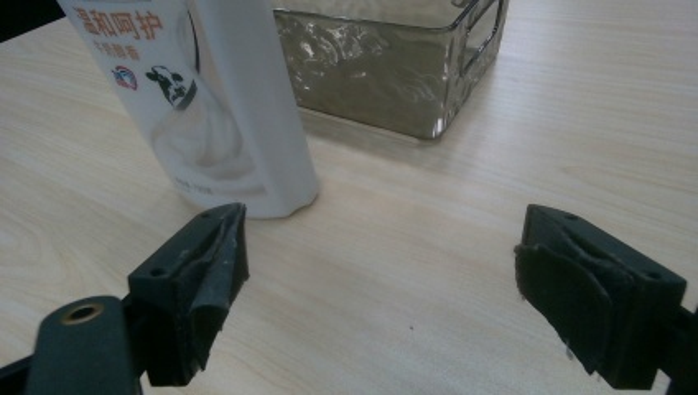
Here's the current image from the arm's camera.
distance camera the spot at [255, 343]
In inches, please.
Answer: 6.4
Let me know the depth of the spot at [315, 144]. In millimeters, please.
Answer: 256
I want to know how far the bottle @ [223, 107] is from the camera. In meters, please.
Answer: 0.153
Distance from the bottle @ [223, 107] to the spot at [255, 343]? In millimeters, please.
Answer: 106
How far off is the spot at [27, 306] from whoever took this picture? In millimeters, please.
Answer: 189
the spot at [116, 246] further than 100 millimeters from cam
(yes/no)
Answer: Yes.
